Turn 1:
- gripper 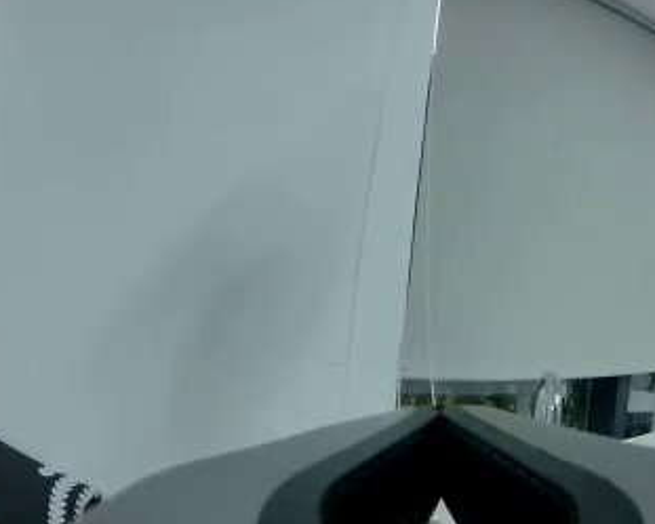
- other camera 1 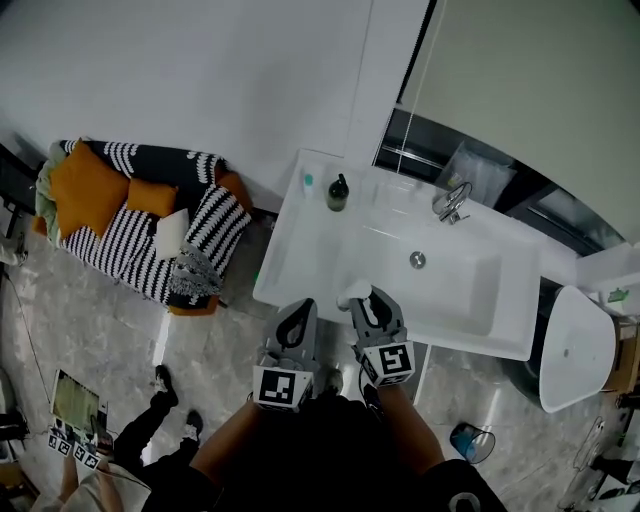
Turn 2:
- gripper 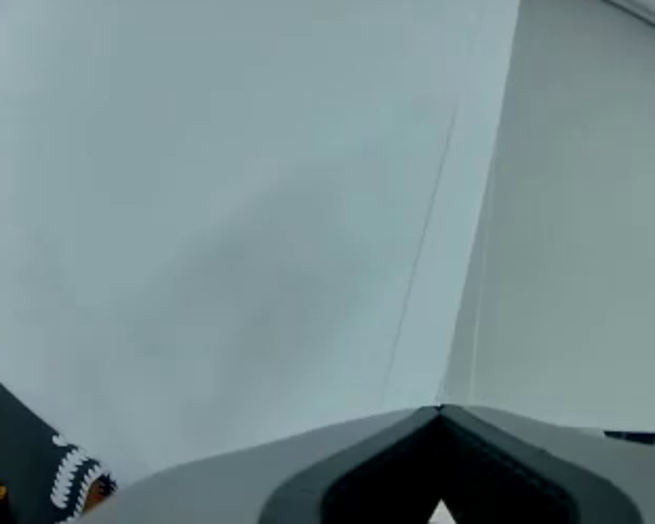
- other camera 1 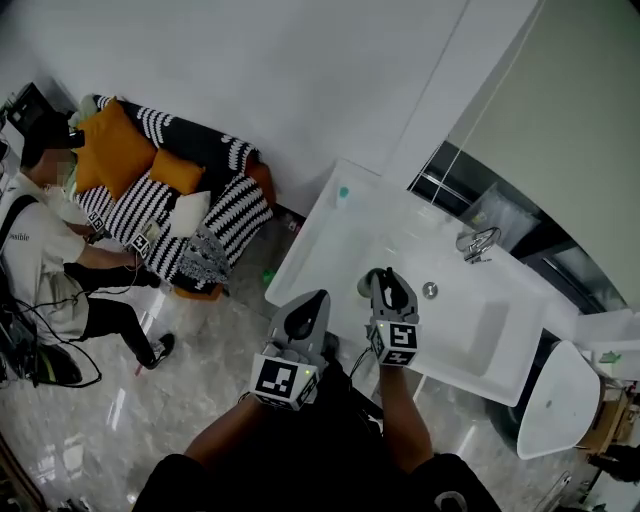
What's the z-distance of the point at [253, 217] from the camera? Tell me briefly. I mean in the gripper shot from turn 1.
The camera sees the point at [253, 217] at a depth of 0.621 m.
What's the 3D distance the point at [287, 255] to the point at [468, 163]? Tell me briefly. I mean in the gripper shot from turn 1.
The estimated distance from the point at [468, 163] to the point at [287, 255] is 0.528 m.
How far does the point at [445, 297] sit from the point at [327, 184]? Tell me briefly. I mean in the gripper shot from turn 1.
The distance separating the point at [327, 184] and the point at [445, 297] is roughly 0.388 m.
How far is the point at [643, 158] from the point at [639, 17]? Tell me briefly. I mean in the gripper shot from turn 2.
As the crow flies, the point at [643, 158] to the point at [639, 17] is 0.747 m.
